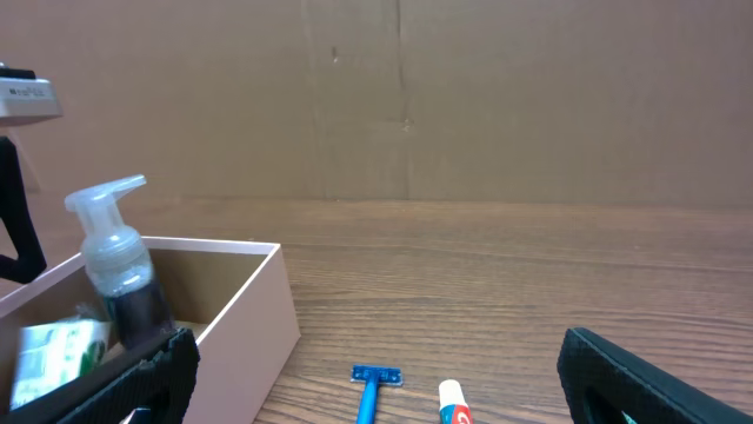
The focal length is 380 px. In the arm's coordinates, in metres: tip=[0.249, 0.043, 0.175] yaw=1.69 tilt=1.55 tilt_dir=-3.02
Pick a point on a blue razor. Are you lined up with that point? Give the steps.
Blue razor: pixel (378, 376)
Where the gripper would land if lowered straight down: below the picture
Error right in the picture ≈ -0.010 m
Error up in the picture ≈ 0.150 m
Picture right, in the arm's axes = (cos(yaw), sin(yaw)) = (cos(1.69), sin(1.69)) = (-0.119, 0.993)
Picture up, in the arm's axes = (-sin(yaw), cos(yaw)) = (-0.993, -0.119)
Move = error right × picture right + error up × picture up = -0.010 × (-0.119, 0.993) + 0.150 × (-0.993, -0.119) = (-0.148, -0.028) m
New position = tip + move = (0.249, 0.043) + (-0.148, -0.028) = (0.101, 0.015) m
Length of the move = √((-0.148)² + (-0.028)²) = 0.151 m
Lined up (within 0.02 m)? 0.151 ≥ 0.02, so no
